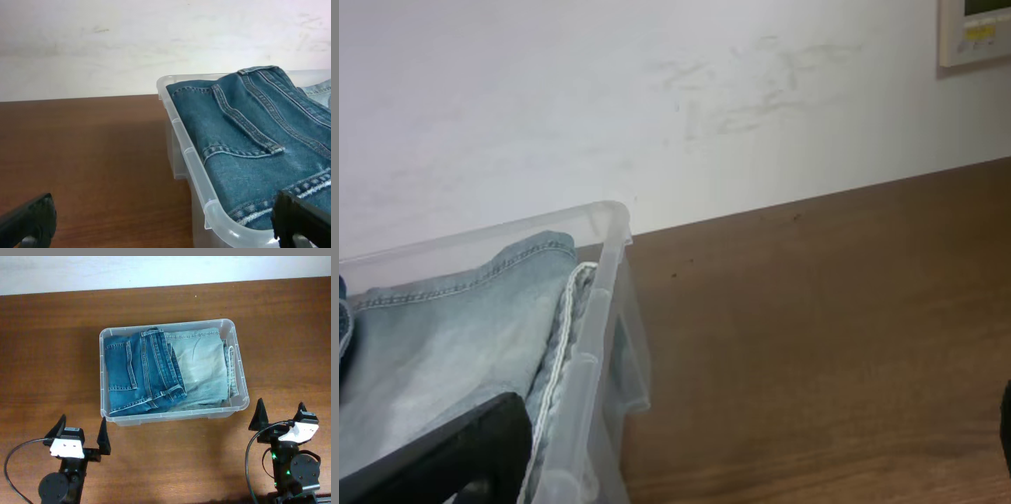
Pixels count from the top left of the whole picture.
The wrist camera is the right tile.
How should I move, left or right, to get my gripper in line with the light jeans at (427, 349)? The answer is left.
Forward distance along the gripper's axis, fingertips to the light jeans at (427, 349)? Something like 6.6 inches.
